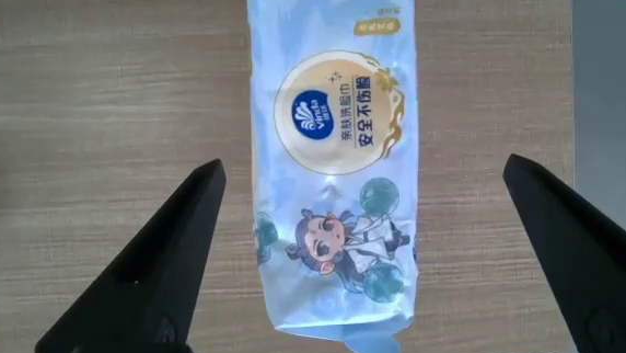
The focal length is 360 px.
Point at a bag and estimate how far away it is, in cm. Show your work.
Location: (334, 118)
Endpoints: (253, 182), (416, 178)
Apparent span = sqrt((416 - 253)^2 + (182 - 178)^2) = 163 px
Actual span ≈ 7.7 cm
Depth = focal length * actual span / apparent span = 360 * 7.7 / 163 = 17.0 cm
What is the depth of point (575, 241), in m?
0.087
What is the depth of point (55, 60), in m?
0.264
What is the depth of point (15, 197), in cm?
26.9
